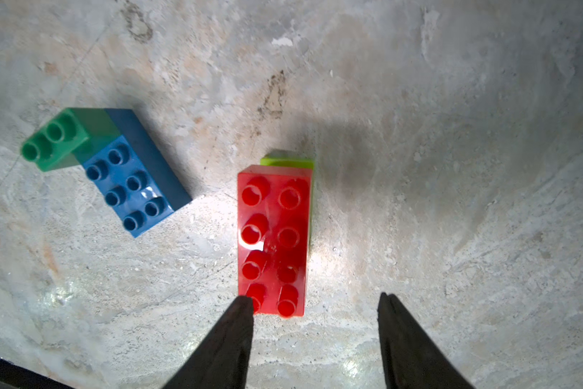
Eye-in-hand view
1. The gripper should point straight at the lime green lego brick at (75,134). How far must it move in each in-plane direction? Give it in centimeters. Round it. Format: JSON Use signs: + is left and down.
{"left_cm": 11, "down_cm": -5}
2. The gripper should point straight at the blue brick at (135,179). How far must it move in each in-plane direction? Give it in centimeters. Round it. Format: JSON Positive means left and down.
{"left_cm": 10, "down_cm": -2}
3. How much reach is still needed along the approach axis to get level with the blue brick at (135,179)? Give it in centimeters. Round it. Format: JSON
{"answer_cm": 6}
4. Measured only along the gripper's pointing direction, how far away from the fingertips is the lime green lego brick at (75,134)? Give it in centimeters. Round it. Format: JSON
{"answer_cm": 4}
